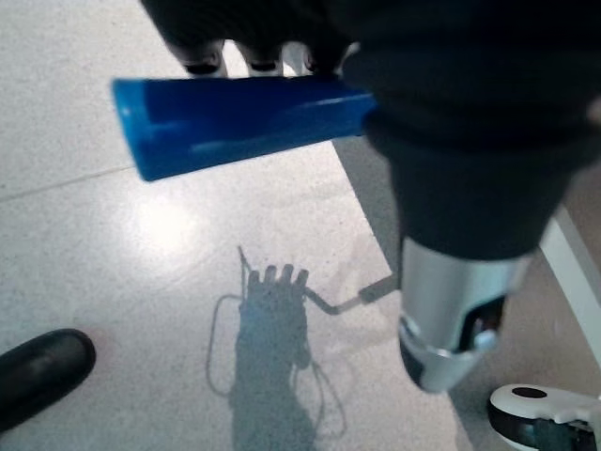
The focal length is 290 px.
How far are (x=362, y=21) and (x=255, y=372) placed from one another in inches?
15.74

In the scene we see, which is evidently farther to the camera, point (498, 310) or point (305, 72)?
point (305, 72)

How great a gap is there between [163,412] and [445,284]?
38.8 centimetres

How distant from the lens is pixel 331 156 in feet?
1.61

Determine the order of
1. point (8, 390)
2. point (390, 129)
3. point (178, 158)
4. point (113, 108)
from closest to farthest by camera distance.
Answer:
1. point (390, 129)
2. point (178, 158)
3. point (8, 390)
4. point (113, 108)

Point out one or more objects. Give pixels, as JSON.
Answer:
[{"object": "blue handle", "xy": [236, 123]}]

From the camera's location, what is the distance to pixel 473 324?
0.08 meters

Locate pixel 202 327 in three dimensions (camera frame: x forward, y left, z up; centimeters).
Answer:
(37.9, 13.4, -10.9)

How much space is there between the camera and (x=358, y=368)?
421mm

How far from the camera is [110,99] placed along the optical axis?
0.41m

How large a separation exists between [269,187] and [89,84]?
0.28 metres

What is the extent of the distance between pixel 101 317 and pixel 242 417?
20.9 cm

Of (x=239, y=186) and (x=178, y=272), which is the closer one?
(x=178, y=272)

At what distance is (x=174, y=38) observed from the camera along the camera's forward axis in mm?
89

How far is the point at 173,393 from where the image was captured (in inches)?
13.94

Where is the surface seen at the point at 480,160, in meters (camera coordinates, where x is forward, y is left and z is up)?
(0.055, -0.032, 0.015)

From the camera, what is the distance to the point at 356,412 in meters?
0.41

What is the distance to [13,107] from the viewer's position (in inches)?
14.43
